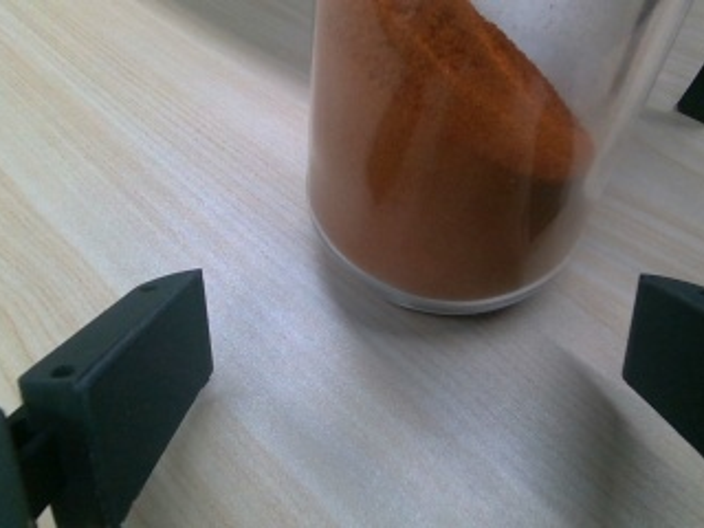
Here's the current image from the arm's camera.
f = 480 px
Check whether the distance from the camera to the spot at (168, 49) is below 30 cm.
yes
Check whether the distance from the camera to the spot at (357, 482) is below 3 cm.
no
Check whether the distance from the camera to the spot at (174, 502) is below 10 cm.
yes
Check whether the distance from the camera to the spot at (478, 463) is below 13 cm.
yes
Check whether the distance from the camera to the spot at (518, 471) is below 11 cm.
yes
